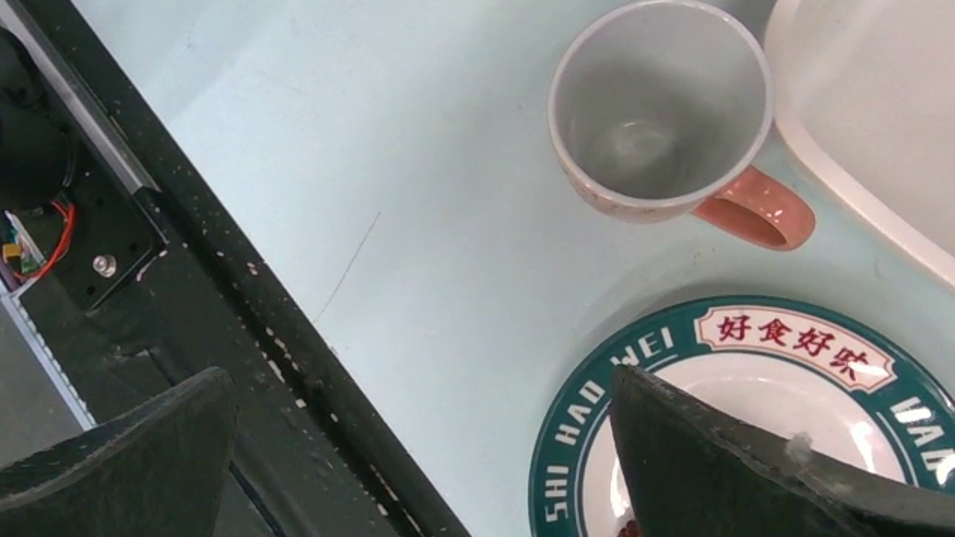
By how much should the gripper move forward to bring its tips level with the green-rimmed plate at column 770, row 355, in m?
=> About 0.097 metres.
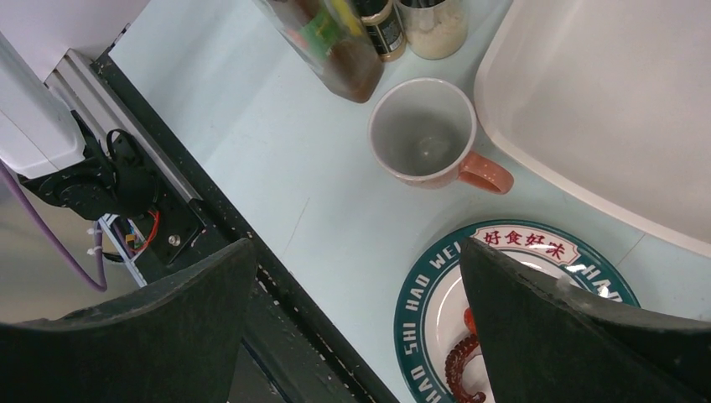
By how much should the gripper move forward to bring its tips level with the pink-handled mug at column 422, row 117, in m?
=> About 0.183 metres.
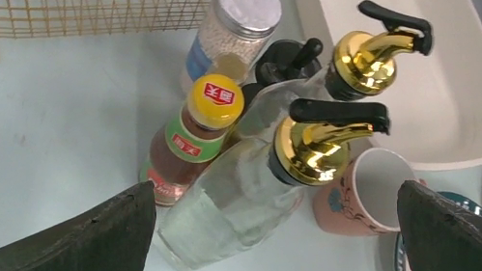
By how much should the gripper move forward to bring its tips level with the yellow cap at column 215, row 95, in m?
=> About 0.099 metres.
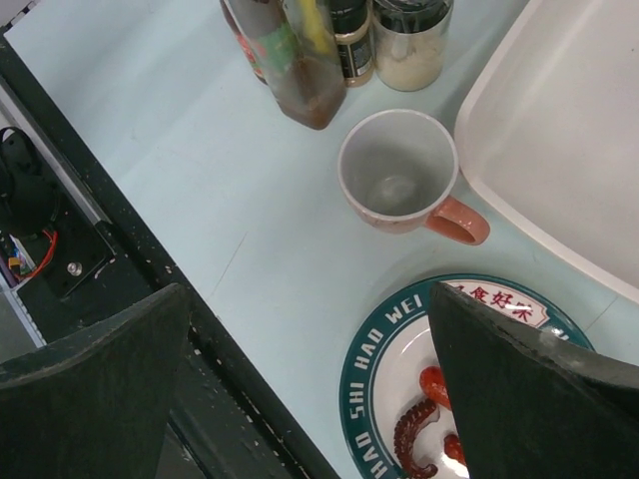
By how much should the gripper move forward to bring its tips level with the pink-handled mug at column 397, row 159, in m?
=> About 0.195 metres.
